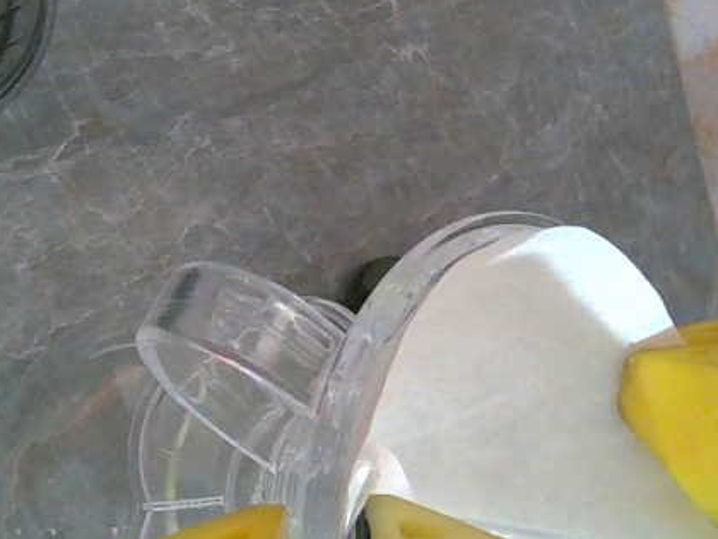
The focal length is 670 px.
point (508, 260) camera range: 127 mm.
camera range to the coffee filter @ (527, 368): 143 mm.
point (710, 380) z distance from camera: 128 mm.
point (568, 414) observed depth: 149 mm.
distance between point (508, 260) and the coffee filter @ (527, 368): 28 mm.
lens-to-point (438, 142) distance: 398 mm.
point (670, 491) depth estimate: 151 mm.
